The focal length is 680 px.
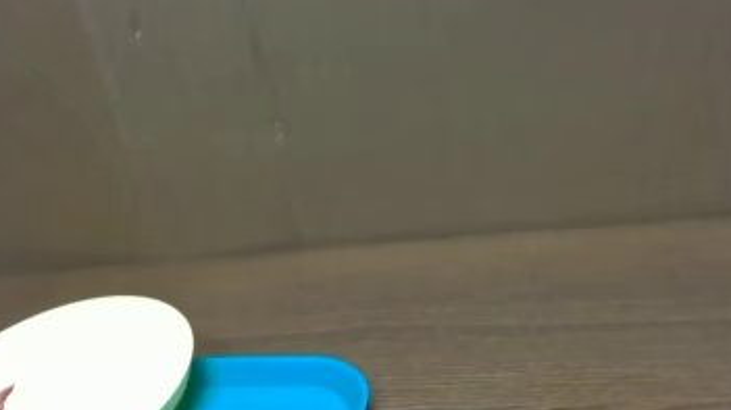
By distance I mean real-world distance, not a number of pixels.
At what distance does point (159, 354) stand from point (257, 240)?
0.723 feet

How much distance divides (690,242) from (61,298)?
22.10 inches

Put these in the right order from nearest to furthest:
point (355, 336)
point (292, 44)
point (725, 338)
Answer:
point (725, 338) < point (355, 336) < point (292, 44)

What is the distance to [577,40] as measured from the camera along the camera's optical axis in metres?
0.541

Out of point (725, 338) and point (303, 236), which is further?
point (303, 236)

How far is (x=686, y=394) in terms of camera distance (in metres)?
0.378

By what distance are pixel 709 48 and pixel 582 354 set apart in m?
0.267

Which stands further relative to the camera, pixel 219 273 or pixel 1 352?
pixel 219 273

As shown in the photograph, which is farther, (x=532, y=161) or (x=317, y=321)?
(x=532, y=161)

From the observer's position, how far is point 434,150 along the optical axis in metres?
0.595

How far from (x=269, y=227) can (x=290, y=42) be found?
17.6cm

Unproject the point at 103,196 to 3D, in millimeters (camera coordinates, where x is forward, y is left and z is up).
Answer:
(663, 259, 8)

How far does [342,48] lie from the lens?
571mm

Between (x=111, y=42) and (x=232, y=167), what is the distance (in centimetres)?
14.8

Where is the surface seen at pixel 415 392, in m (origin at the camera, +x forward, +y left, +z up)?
(0.415, -0.031, -0.118)

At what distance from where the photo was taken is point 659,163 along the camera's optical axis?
0.570 meters

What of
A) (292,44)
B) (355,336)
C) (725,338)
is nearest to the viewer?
(725,338)

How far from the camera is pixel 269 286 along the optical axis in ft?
1.934

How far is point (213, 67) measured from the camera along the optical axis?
0.593 metres

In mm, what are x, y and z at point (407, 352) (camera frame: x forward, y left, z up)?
(458, -28, -102)

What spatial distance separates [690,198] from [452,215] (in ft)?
0.657

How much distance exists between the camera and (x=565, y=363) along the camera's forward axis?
422 mm

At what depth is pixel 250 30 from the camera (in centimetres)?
57.6
